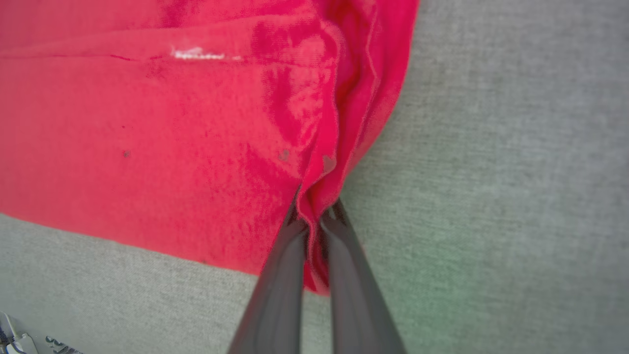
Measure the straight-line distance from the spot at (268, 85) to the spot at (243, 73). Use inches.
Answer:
Roughly 0.5 inches
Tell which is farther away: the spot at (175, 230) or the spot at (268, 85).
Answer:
The spot at (175, 230)
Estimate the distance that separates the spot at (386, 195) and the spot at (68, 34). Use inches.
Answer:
Roughly 6.4 inches
